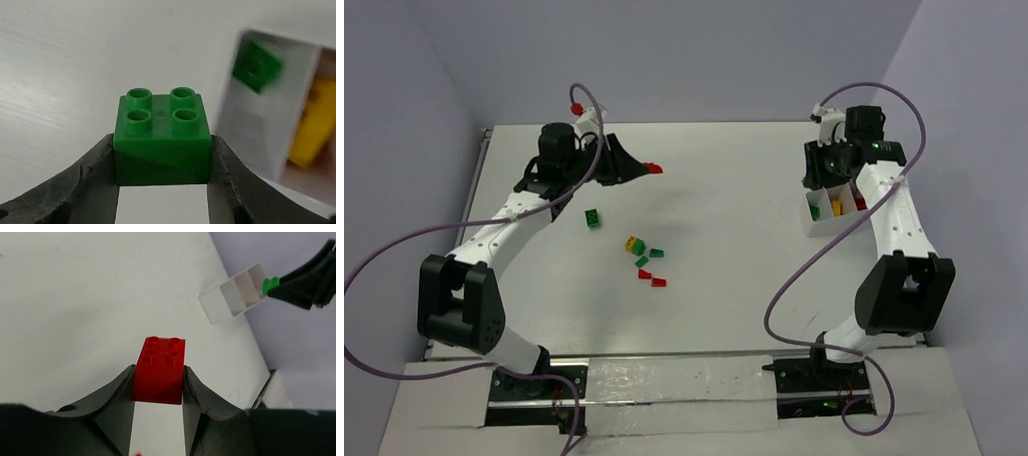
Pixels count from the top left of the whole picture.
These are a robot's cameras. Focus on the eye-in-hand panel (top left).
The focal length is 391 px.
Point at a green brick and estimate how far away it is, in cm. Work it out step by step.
Location: (257, 64)
Edge pixels: (243, 84), (268, 51)
Span in pixels = sqrt((268 - 243)^2 + (84 - 51)^2) = 41 px
Physical span ≈ 3.4 cm
Distance from the camera = focal length * physical span / span in pixels = 391 * 3.4 / 41 = 32.4 cm
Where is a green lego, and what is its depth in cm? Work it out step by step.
Location: (163, 133)
Edge pixels: (113, 138), (210, 135)
Span in pixels = sqrt((210 - 113)^2 + (138 - 135)^2) = 97 px
Physical span ≈ 3.1 cm
Distance from the camera = focal length * physical span / span in pixels = 391 * 3.1 / 97 = 12.5 cm
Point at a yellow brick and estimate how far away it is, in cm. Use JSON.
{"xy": [320, 122], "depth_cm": 27.4}
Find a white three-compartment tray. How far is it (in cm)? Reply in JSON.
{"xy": [249, 137], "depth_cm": 33.3}
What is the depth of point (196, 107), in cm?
13.9
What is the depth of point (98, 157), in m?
0.116
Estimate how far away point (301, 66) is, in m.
0.254
